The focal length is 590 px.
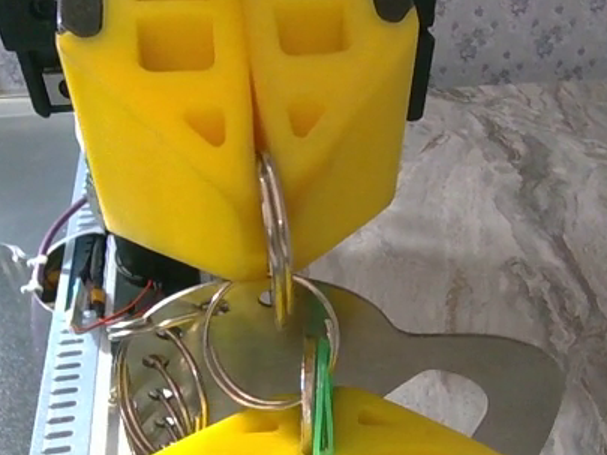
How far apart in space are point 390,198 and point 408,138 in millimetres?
593

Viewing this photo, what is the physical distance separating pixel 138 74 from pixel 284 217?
2.7cm

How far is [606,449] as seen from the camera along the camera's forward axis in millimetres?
412

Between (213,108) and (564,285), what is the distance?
20.15 inches

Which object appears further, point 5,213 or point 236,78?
point 5,213

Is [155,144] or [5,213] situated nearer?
[155,144]

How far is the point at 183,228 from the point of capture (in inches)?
3.13

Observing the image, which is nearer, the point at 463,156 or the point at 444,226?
the point at 444,226

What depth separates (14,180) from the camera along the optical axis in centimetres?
59.6

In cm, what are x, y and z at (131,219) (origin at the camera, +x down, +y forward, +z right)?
(-0.1, 8.7, -2.5)

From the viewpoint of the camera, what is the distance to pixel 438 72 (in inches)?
31.61

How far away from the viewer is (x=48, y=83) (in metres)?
0.142

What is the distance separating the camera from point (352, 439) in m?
0.077

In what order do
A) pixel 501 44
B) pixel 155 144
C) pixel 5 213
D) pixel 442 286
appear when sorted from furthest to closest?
pixel 501 44 → pixel 5 213 → pixel 442 286 → pixel 155 144

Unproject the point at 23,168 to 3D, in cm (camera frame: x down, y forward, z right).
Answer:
(-6.2, 60.9, -29.2)

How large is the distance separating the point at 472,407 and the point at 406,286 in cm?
11.9

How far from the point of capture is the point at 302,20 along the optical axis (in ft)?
0.272

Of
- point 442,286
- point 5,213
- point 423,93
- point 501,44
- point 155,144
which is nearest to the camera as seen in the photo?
point 155,144

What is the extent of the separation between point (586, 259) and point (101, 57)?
55.2cm

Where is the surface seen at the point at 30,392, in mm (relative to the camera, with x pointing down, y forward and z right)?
(121, 432, -199)

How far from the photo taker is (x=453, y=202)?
1.947ft

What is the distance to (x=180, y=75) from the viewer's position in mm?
75

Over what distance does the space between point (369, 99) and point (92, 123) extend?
0.037 metres
